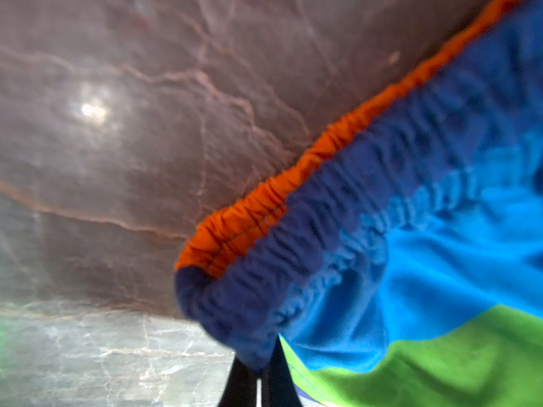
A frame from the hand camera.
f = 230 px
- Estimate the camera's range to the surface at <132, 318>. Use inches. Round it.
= 3
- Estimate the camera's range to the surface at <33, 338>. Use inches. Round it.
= 3
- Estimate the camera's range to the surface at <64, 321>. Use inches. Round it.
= 3
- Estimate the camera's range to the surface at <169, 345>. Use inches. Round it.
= 4
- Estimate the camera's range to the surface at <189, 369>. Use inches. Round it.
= 4
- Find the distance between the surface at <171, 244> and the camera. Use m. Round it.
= 0.06
